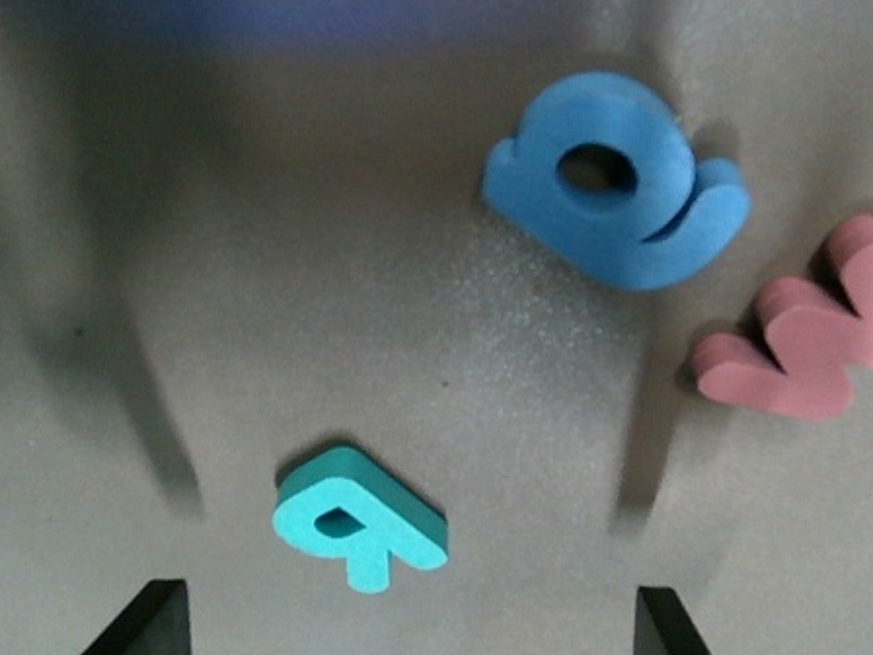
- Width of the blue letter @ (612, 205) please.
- Roughly 0.9 inches
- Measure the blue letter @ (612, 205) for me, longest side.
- Roughly 1.3 inches
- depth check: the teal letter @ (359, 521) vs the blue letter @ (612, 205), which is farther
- The teal letter
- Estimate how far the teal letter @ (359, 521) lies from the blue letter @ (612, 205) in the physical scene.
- Roughly 3.3 inches
